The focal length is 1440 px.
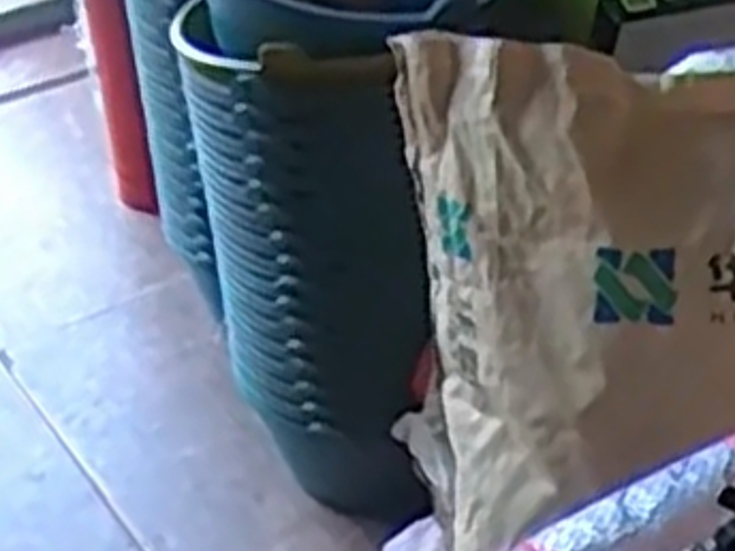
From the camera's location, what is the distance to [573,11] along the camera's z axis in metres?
1.353

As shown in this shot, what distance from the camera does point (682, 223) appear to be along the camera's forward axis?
3.114 ft

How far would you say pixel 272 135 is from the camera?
4.082 ft

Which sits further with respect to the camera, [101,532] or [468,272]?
[101,532]

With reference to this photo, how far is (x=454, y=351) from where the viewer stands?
1045 millimetres

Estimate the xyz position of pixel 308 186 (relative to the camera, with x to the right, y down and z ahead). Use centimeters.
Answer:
(-5.2, -8.0, 129.7)

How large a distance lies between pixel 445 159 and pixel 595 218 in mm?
129

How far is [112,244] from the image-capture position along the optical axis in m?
1.981

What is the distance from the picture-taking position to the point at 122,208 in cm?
201.0

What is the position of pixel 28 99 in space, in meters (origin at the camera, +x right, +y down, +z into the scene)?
(-0.539, -0.281, 2.340)

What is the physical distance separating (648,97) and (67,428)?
909mm

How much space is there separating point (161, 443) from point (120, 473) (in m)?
0.081

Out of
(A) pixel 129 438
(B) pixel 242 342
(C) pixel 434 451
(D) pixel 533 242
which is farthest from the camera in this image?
(A) pixel 129 438

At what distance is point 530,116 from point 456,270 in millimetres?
125

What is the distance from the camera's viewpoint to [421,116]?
40.64 inches

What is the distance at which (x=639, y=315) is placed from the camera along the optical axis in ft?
3.070

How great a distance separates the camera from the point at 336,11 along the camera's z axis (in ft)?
4.153

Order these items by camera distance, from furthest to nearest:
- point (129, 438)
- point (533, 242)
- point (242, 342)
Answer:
point (129, 438), point (242, 342), point (533, 242)

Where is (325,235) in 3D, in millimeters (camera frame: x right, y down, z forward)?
(-38, -37, 1336)

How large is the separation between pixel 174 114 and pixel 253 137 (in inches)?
13.40

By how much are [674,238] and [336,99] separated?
0.415 meters

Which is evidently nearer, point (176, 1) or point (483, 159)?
point (483, 159)
